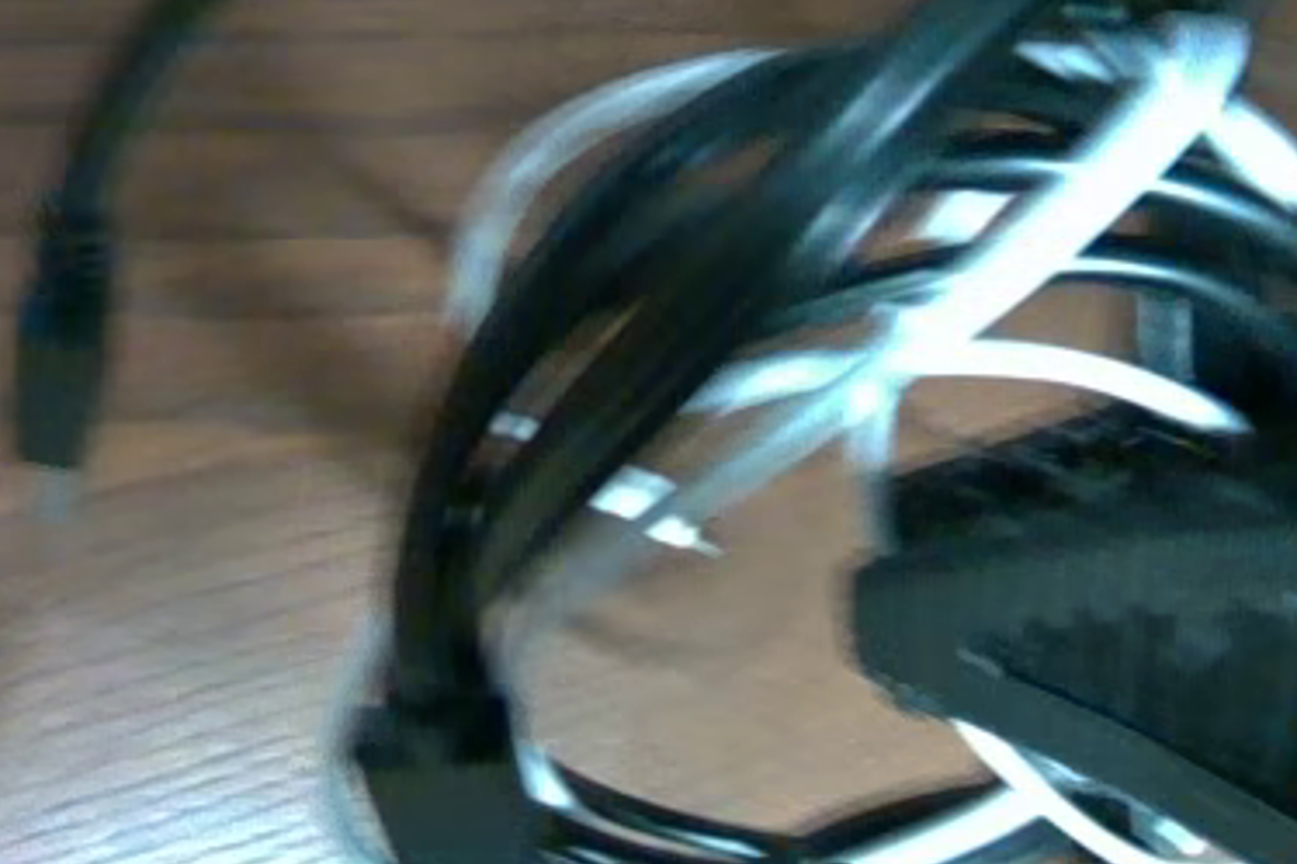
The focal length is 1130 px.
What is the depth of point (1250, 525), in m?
0.092
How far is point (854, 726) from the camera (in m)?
0.246
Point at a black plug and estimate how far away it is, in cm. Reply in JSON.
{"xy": [64, 310], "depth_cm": 18.0}
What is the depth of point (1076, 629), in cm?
11.1
